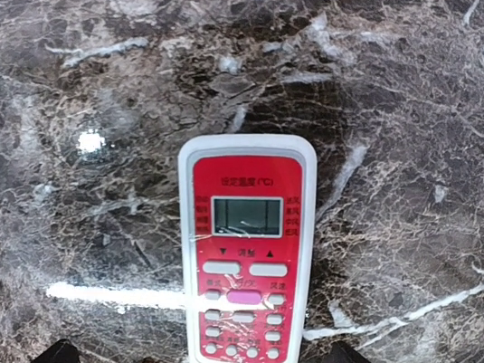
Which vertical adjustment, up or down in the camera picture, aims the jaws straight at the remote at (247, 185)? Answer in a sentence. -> To aim directly at the remote, the end effector must shift, in its own camera frame, up.
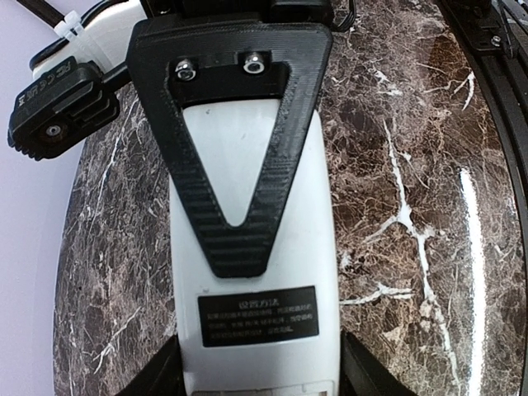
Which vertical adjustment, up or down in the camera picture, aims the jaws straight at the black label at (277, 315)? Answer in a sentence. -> To aim directly at the black label at (277, 315), the end effector must shift, in its own camera frame, up.
